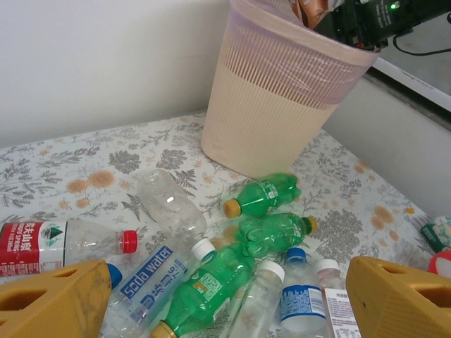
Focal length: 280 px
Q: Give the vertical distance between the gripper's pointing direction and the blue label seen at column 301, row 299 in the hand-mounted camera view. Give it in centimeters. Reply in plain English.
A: Nudge it 24.3 cm down.
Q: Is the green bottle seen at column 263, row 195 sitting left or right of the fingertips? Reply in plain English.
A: My answer: right.
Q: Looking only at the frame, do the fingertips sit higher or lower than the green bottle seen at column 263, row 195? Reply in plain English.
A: The fingertips are lower in the frame.
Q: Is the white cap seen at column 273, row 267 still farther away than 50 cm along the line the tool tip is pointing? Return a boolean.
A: False
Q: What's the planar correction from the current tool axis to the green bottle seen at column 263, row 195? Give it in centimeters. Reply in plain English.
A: It's 6.5 cm to the right and 17.4 cm down.
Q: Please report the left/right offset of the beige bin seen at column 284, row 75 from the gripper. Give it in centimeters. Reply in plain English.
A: 8.4 cm to the right, more or less.
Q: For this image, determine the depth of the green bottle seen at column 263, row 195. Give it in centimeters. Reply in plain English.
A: Its depth is about 47.8 cm.
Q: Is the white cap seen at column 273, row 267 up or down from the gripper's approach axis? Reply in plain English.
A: For pointing at the white cap seen at column 273, row 267, the required vertical shift in the end effector's frame is down.
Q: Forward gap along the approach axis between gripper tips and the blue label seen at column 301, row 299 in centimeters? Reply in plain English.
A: 18.9 cm ahead.
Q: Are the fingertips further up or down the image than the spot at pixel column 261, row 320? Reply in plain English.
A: In the image, the fingertips appear further up.
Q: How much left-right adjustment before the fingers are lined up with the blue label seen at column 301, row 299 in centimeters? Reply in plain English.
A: From here, 10.1 cm to the right.
